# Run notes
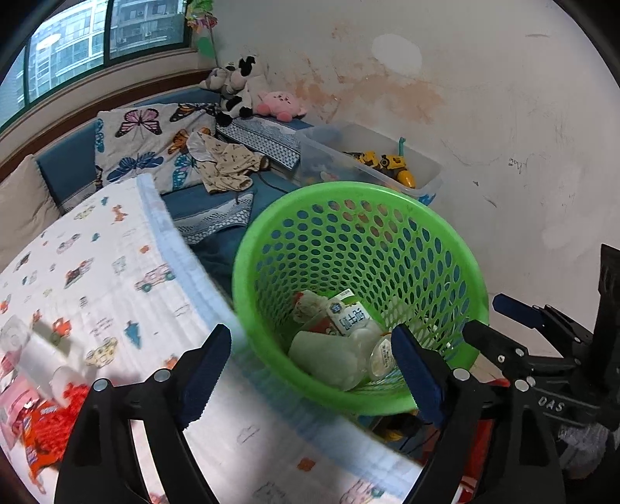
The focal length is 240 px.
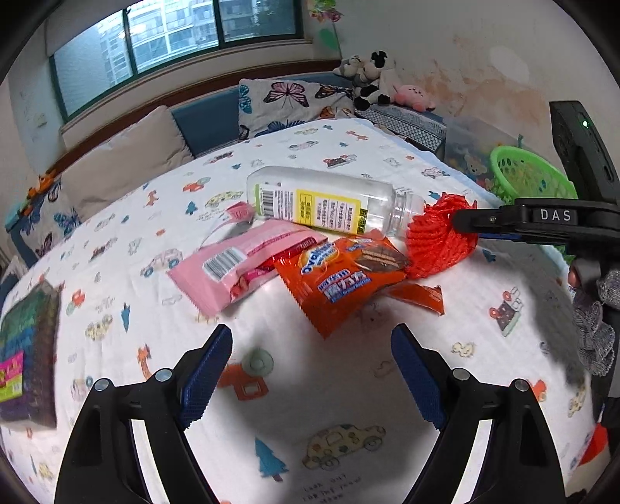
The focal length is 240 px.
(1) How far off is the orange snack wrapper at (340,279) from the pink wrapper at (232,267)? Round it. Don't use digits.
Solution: eight centimetres
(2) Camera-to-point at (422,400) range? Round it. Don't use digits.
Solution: seven centimetres
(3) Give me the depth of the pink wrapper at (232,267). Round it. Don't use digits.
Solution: seventeen centimetres
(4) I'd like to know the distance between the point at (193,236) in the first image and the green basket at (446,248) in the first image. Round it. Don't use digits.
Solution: sixty-six centimetres
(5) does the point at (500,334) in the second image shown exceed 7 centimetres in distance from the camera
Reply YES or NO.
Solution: YES
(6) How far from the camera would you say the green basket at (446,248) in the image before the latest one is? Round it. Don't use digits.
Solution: twenty-seven centimetres
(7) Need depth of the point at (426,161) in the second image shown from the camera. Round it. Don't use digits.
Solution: thirty-two centimetres
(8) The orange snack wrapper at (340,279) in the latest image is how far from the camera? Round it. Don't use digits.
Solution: fourteen centimetres
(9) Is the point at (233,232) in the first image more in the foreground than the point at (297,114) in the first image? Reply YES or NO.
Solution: YES
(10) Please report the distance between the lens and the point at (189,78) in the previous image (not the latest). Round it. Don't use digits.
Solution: ninety-five centimetres
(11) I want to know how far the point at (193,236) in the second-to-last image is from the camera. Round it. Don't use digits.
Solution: sixty-six centimetres
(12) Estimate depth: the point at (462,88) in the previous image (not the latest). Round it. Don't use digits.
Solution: forty-seven centimetres
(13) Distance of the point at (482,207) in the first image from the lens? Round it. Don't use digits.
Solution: sixty-four centimetres
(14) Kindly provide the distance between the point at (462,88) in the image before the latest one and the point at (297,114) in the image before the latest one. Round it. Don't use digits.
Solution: seventy centimetres
